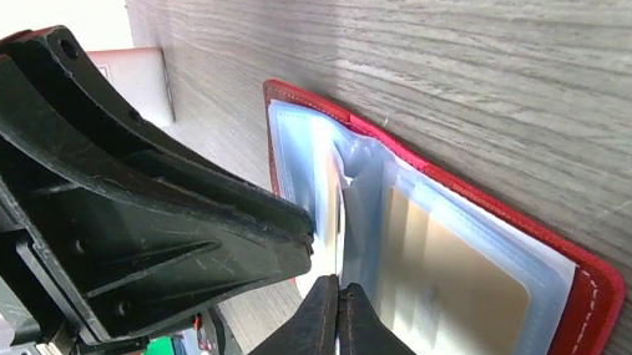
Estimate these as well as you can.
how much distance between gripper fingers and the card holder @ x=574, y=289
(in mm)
About 70 mm
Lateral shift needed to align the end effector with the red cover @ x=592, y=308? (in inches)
Right by 2.0 in
